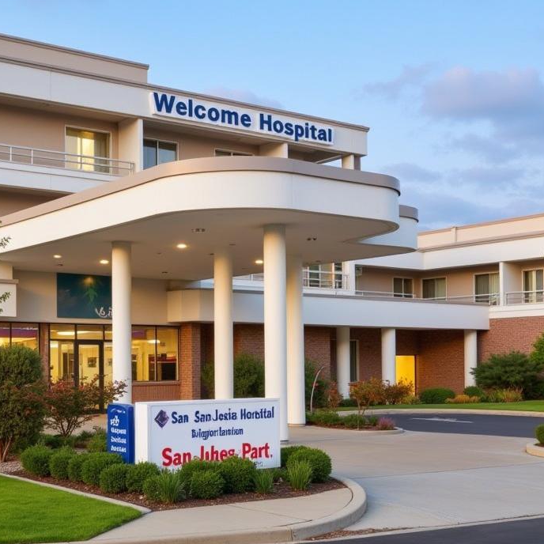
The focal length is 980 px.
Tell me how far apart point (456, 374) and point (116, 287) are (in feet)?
93.4

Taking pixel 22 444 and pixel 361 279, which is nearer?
pixel 22 444

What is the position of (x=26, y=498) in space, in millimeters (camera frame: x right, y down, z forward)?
(-3227, 2973, 12979)

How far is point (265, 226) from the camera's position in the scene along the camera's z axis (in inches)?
885

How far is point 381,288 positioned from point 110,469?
43.9 m

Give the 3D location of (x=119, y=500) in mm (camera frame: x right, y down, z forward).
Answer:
(-2023, 3036, 13152)

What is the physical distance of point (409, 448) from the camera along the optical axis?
2254 cm

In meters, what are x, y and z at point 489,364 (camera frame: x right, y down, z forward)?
(10.50, 4.43, 47.89)

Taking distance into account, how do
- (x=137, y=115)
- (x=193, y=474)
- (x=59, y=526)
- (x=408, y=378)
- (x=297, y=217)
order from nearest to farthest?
1. (x=59, y=526)
2. (x=193, y=474)
3. (x=297, y=217)
4. (x=137, y=115)
5. (x=408, y=378)

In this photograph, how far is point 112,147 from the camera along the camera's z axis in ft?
129

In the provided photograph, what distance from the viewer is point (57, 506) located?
12.5 metres

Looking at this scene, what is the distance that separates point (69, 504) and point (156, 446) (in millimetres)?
2289

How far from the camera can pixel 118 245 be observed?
26.3m

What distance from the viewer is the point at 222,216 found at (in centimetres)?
2143

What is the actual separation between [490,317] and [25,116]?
2592 centimetres

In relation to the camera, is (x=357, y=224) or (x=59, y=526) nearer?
(x=59, y=526)

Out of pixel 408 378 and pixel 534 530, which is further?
pixel 408 378

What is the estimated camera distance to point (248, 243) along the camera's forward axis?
26579mm

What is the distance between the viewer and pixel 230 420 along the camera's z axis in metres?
15.5

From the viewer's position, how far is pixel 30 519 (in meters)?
11.5

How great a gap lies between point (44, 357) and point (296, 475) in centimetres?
2235

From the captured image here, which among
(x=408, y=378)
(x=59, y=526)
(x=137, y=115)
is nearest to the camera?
(x=59, y=526)

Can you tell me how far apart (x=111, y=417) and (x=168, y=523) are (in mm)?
4015
